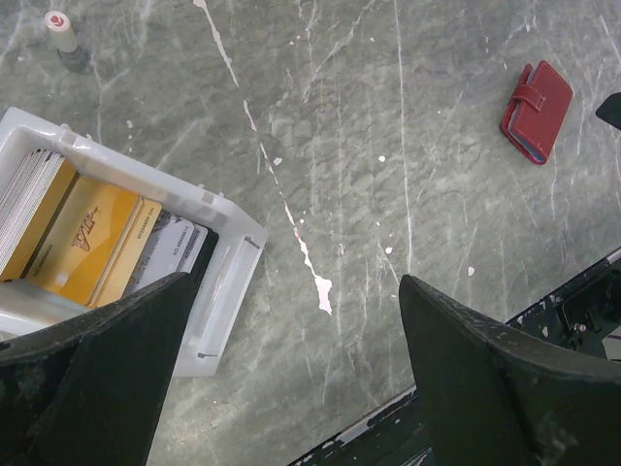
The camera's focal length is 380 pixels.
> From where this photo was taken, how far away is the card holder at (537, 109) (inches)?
17.5
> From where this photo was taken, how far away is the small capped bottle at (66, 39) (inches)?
10.4
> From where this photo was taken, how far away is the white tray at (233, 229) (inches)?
11.1
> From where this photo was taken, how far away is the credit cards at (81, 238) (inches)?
10.9
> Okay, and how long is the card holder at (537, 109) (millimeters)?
109
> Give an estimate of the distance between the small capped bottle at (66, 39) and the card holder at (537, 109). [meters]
0.477
